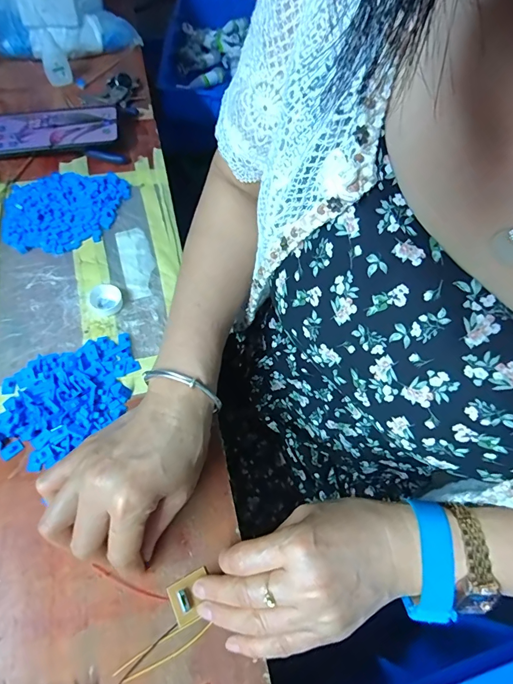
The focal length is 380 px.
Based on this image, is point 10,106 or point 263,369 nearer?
point 263,369

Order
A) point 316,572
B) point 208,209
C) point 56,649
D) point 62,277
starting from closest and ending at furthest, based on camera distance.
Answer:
point 316,572
point 56,649
point 208,209
point 62,277

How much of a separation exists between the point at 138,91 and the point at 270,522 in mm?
653

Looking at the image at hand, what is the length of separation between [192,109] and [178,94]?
5.0cm

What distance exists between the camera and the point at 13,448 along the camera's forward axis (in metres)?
0.312

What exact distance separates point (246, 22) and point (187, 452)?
1485 mm

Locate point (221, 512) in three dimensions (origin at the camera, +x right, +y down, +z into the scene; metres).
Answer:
(-0.028, 0.133, 0.305)

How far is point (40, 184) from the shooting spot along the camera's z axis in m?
0.457

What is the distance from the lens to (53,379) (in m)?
0.334

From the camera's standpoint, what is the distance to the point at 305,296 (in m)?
0.242

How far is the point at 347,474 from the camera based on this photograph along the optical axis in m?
0.417

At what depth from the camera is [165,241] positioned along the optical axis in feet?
1.424

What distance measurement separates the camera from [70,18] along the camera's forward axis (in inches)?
23.82

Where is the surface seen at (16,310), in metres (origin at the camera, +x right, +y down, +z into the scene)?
(-0.240, -0.032, 0.377)

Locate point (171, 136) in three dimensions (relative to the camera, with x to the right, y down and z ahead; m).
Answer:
(-0.222, -0.537, 0.980)

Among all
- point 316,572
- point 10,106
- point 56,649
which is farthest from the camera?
point 10,106

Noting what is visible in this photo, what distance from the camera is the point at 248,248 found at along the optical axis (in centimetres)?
33.2

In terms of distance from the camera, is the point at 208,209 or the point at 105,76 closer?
the point at 208,209

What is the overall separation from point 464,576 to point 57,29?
34.53 inches

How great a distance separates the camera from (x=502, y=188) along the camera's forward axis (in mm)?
162

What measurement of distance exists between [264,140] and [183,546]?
306 mm

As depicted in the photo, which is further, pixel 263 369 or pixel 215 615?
pixel 263 369

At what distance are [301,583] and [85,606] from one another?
0.513ft
